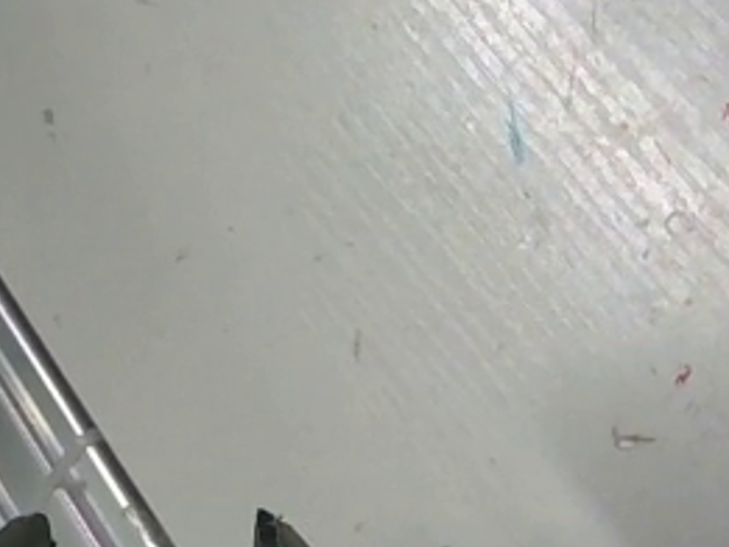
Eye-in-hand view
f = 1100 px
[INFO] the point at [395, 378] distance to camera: 225 millimetres
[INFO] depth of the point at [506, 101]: 208 millimetres
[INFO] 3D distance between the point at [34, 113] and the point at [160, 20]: 49 millimetres
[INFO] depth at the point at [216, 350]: 251 millimetres
